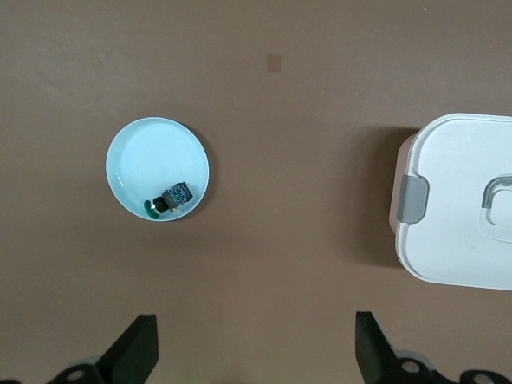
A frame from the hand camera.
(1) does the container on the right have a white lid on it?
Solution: Yes, a white lid is on it.
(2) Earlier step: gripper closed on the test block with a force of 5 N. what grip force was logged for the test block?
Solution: 5 N
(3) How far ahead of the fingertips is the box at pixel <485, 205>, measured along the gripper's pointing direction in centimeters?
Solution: approx. 28.7 cm
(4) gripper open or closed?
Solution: It's open, with the two fingers spread well apart.
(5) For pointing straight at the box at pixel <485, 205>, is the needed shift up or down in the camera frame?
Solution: up
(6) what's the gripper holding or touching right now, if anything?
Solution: nothing
